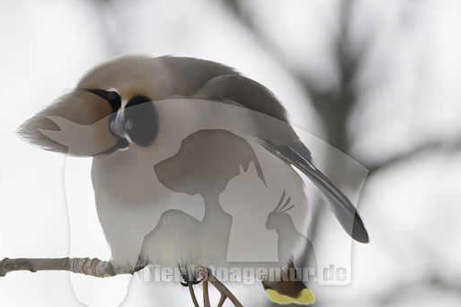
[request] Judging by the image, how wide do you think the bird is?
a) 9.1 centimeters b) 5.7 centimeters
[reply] a) 9.1 centimeters
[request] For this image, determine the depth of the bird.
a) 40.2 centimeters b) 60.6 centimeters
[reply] a) 40.2 centimeters
